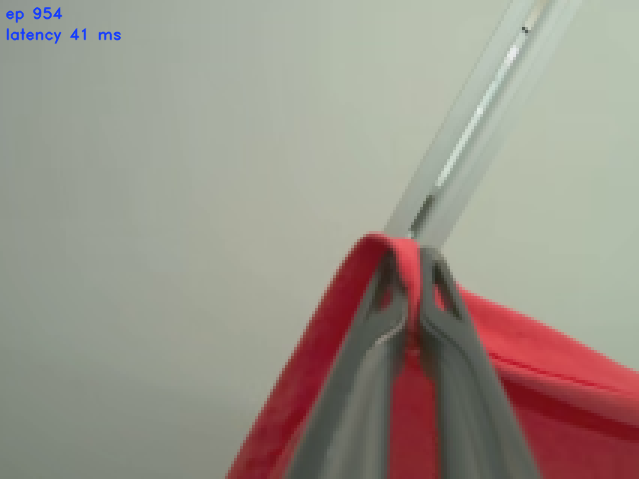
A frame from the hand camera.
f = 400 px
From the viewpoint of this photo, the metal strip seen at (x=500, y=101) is 437 millimetres away.
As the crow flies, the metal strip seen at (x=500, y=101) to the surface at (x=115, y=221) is 421 millimetres.
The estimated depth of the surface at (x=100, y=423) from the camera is 440 millimetres.
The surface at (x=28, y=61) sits 364 millimetres from the camera.
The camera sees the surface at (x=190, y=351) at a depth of 442 millimetres.
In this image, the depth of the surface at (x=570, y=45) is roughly 440 millimetres.
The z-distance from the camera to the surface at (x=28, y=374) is 417 millimetres.
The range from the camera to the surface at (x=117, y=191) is 398 millimetres.
